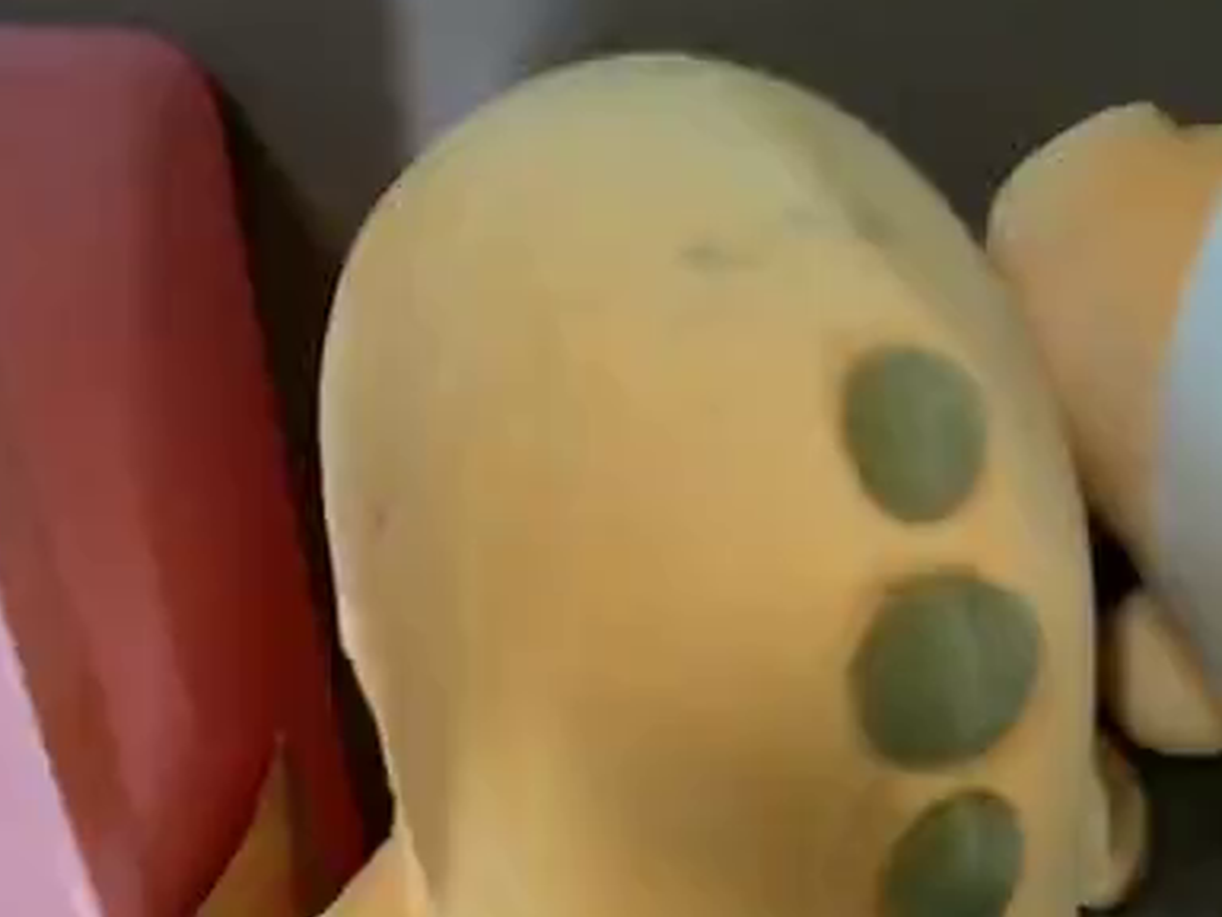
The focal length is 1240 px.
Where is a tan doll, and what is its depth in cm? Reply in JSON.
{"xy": [708, 536], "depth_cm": 13.6}
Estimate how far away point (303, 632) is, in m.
0.25
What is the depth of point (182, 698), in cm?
19.3
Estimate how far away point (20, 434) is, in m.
0.15
